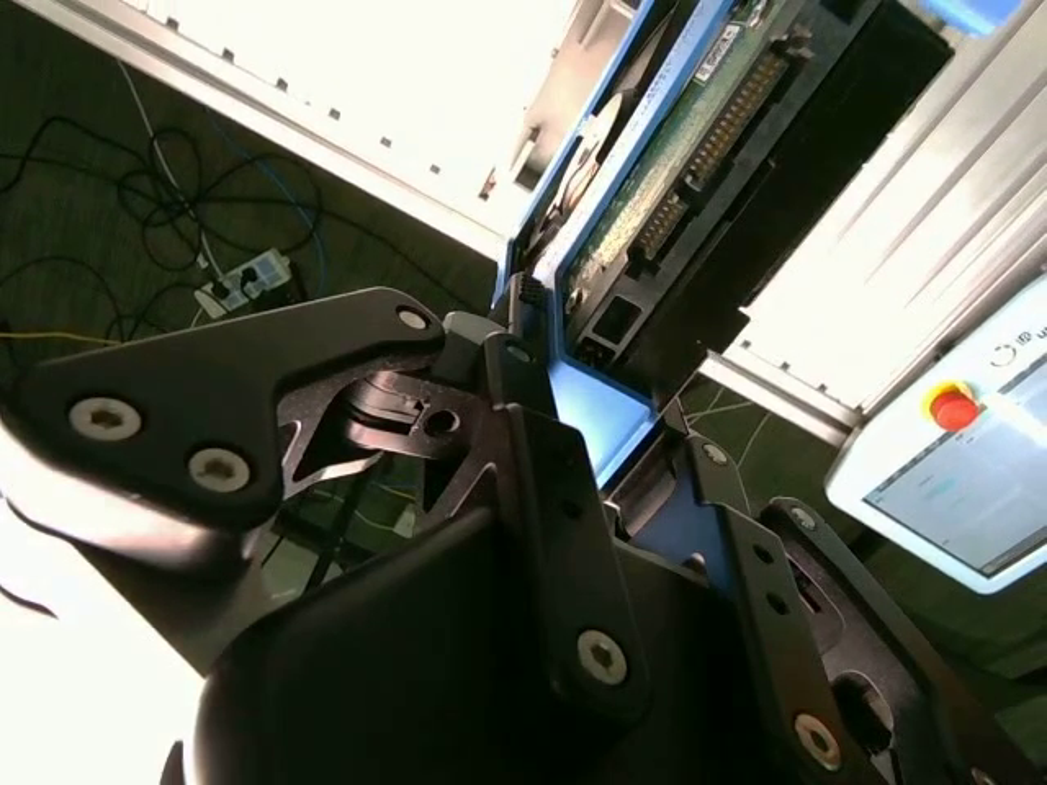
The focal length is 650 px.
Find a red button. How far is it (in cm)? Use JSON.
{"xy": [954, 409], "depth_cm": 47.6}
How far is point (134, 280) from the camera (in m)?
1.437
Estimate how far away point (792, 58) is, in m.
0.107
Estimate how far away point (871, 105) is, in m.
0.106
